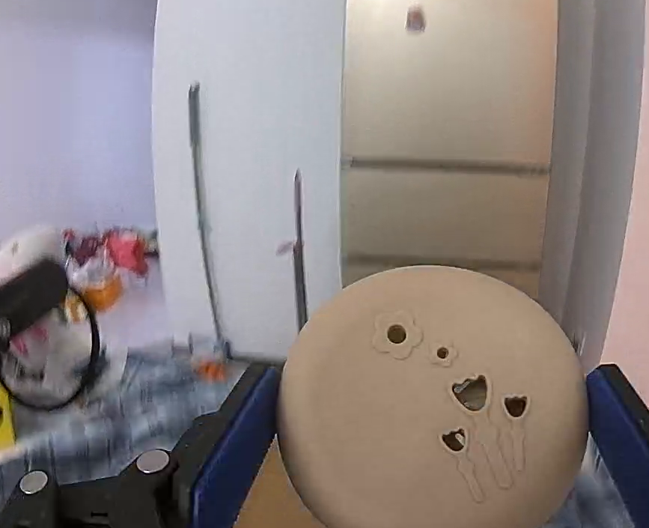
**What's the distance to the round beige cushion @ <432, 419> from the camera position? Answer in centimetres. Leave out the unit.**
10.3

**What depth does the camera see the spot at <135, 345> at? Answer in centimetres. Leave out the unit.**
222.2

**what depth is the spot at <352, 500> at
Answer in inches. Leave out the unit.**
3.8

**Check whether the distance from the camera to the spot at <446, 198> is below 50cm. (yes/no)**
No.

